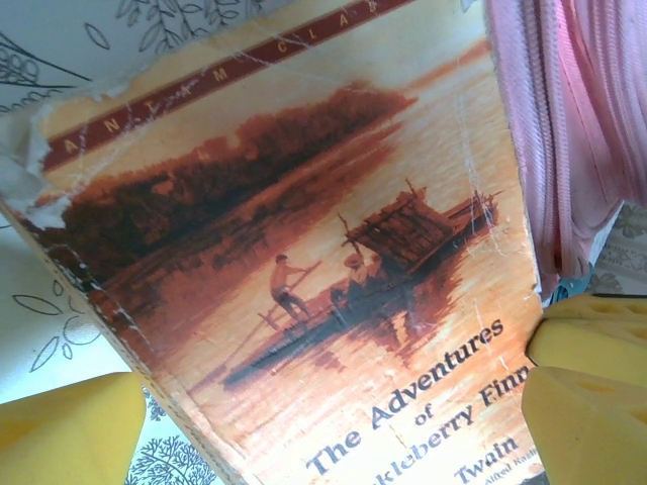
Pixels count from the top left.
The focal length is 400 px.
Q: Depth reading at the spot at (567, 411)? I need it in centimeters. Format: JSON
A: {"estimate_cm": 7.8}
Q: distance from the spot at (91, 33) to the spot at (274, 77)? I need it in centimeters. Format: JSON
A: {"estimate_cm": 4.2}
Q: What distance separates the spot at (91, 33) from the camera? I need it in centimeters. Format: JSON
A: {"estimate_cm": 8.5}
Q: I need the actual distance from the spot at (294, 235) to the spot at (567, 411), not the on-screen one. I need it in centimeters. Format: JSON
A: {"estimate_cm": 6.7}
Q: Guess how far the spot at (294, 235) is from the lens. I need it in centimeters. Format: JSON
A: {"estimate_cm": 9.0}
